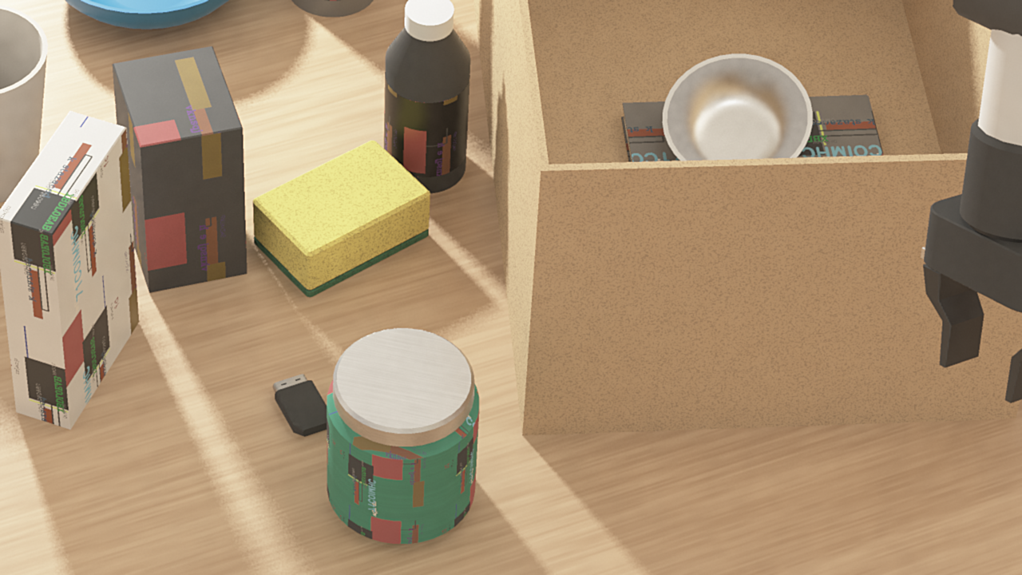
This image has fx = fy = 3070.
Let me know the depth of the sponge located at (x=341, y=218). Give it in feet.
About 6.2 ft
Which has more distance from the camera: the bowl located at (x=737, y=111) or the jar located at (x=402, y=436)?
The bowl
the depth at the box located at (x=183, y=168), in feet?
About 6.0 ft
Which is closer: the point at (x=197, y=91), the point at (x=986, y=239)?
The point at (x=986, y=239)
